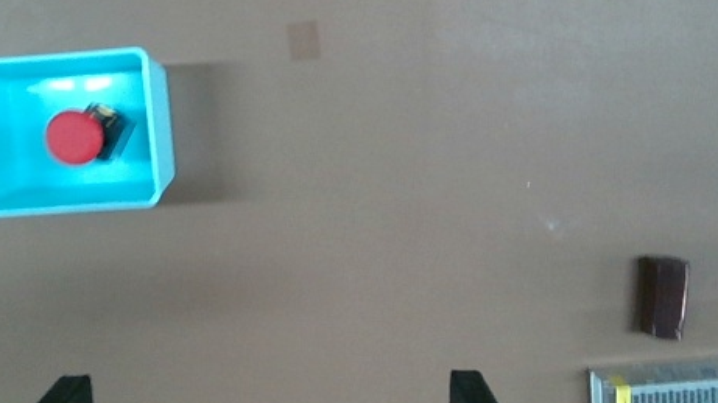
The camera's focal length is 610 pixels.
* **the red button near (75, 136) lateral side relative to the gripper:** Left
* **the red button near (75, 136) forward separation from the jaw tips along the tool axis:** 24 centimetres
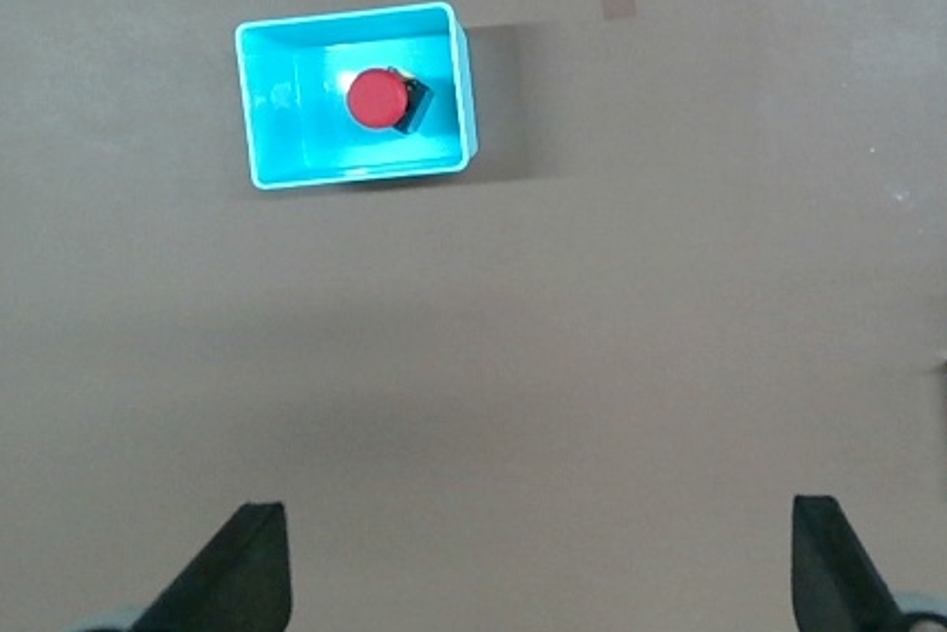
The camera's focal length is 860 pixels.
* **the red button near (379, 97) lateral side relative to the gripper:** Left
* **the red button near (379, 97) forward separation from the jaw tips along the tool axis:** 38 centimetres
